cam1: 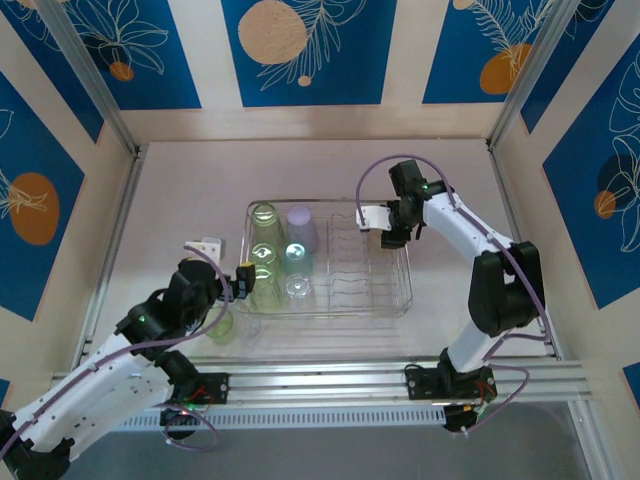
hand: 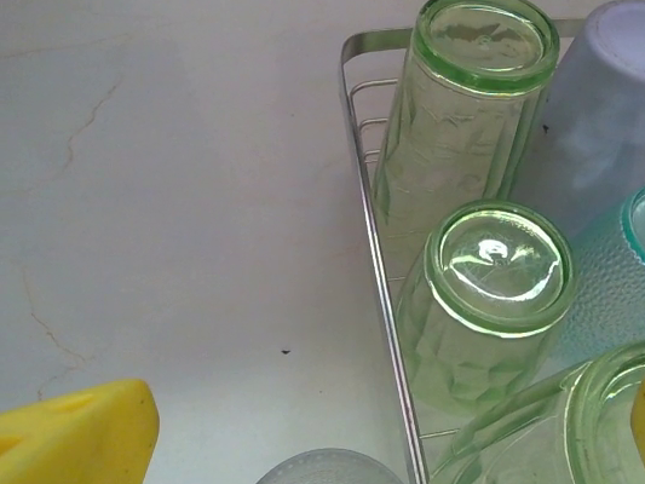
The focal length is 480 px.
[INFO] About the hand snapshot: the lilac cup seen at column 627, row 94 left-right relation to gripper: Right
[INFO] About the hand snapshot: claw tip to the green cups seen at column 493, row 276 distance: 106 mm
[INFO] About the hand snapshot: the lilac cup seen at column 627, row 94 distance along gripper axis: 144 mm
